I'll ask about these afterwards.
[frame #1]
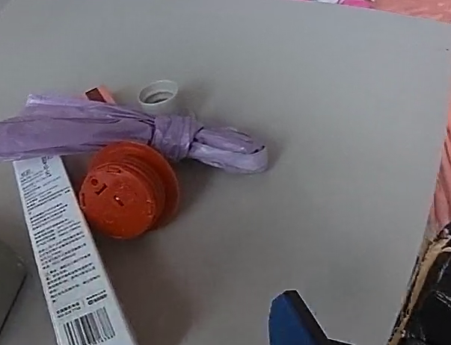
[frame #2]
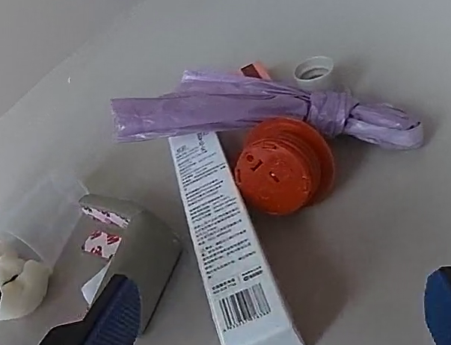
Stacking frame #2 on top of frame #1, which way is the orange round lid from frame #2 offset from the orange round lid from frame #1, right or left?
Right
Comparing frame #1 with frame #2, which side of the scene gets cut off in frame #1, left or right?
Left
